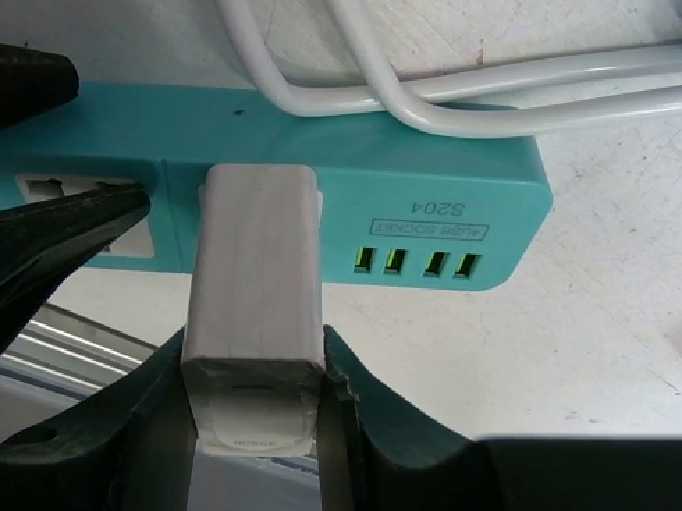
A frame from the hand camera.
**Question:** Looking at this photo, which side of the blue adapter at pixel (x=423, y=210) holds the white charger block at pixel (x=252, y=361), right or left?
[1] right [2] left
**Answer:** [2] left

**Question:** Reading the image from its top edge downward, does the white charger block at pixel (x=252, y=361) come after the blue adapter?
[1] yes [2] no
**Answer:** [1] yes

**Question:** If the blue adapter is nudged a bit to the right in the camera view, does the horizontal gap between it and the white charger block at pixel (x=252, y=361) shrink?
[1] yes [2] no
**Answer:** [2] no

